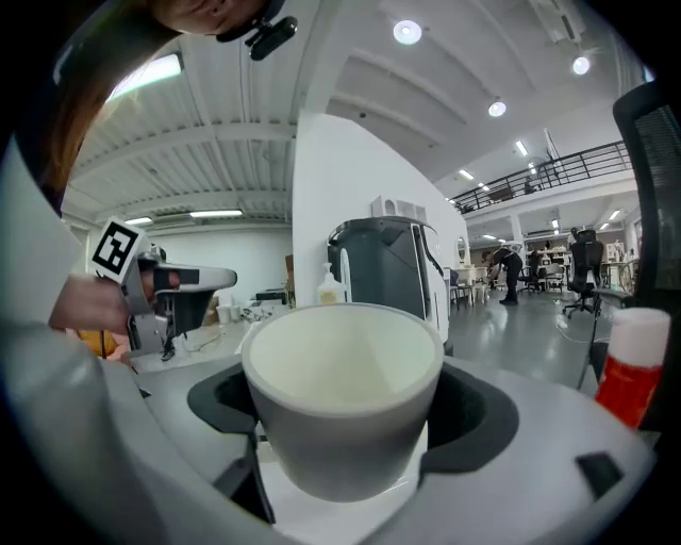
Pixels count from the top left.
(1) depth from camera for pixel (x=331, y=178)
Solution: about 90.3in
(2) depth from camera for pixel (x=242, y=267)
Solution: about 167.2in
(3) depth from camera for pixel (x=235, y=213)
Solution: about 123.8in
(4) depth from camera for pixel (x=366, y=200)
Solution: about 98.8in
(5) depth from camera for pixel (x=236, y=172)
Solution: about 92.5in
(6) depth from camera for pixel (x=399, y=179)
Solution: about 111.0in
